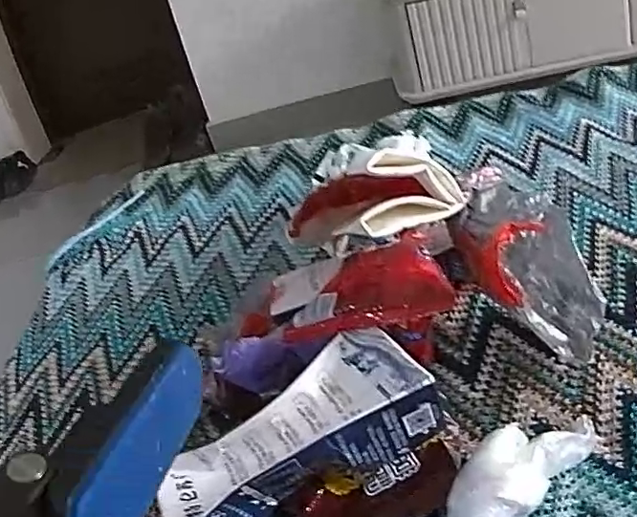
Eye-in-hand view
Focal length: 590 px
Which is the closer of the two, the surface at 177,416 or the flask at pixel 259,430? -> Flask not found.
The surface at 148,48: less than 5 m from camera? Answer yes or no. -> Yes.
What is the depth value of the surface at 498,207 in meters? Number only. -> 0.308
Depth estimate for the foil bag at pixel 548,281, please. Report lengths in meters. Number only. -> 0.283
